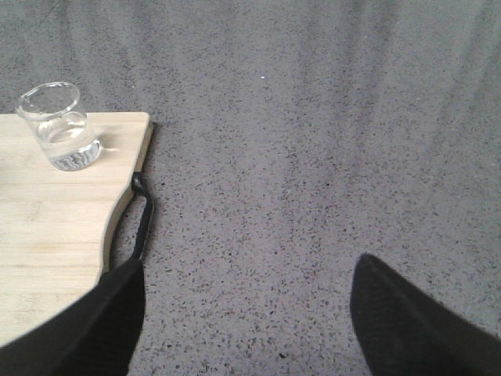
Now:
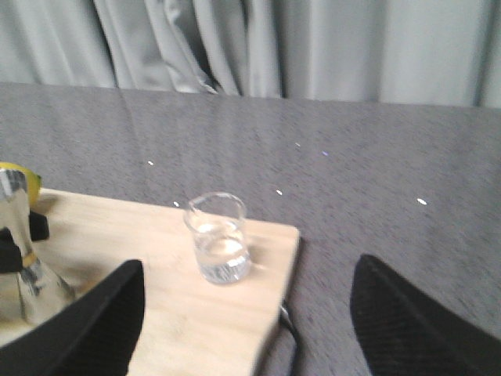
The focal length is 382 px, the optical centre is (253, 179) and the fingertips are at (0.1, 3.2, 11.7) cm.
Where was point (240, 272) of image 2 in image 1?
[91, 157]
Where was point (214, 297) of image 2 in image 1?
[67, 181]
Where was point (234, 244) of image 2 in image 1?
[79, 131]
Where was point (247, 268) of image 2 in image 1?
[99, 152]
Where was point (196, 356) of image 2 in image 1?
[52, 227]
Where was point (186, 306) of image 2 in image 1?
[40, 193]
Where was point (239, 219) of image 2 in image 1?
[76, 103]
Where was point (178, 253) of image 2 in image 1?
[27, 152]
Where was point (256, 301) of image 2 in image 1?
[108, 176]
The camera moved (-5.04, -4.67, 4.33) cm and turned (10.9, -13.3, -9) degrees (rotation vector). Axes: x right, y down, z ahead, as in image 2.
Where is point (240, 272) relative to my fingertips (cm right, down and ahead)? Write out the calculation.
In image 1: (91, 157)
Lens distortion: small
With the camera's turn undone = (91, 157) rotated by (-10.9, 13.3, 9) degrees = (187, 212)
Shift in y = 212 - 272 = -60 px
Pixels from centre = 212 - 179 = 33 px
Depth = (focal length * move down - pixels from centre * move ahead) / shift = (382 * (-4.67) - 33 * 4.33) / (-60) = (-1783.94 - 142.89) / (-60) = -1926.83 / (-60) = 32.1 cm
Right of the camera = (x - centre x) * depth / focal length = (240 - 253) * 32.1 / 382 = -1.1 cm
Down from the camera = (y - centre y) * depth / focal length = (272 - 179) * 32.1 / 382 = 7.8 cm
From the fingertips = (right, down, depth) - fingertips = (-1.1, 7.8, 32.1) - (0.1, 3.2, 11.7) = (-1.2, 4.6, 20.4) cm
Between the fingers? no
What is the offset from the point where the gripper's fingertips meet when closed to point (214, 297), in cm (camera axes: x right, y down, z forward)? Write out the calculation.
In image 1: (67, 181)
Lens distortion: small
With the camera's turn undone = (67, 181) rotated by (-10.9, 13.3, 9) degrees = (162, 231)
Shift in y = 231 - 297 = -66 px
Pixels from centre = 231 - 179 = 52 px
Depth = (focal length * move down - pixels from centre * move ahead) / shift = (382 * (-4.67) - 52 * 4.33) / (-66) = (-1783.94 - 225.16) / (-66) = -2009.1 / (-66) = 30.4 cm
Right of the camera = (x - centre x) * depth / focal length = (214 - 253) * 30.4 / 382 = -3.1 cm
Down from the camera = (y - centre y) * depth / focal length = (297 - 179) * 30.4 / 382 = 9.4 cm
From the fingertips = (right, down, depth) - fingertips = (-3.1, 9.4, 30.4) - (0.1, 3.2, 11.7) = (-3.2, 6.2, 18.7) cm
Between the fingers? no
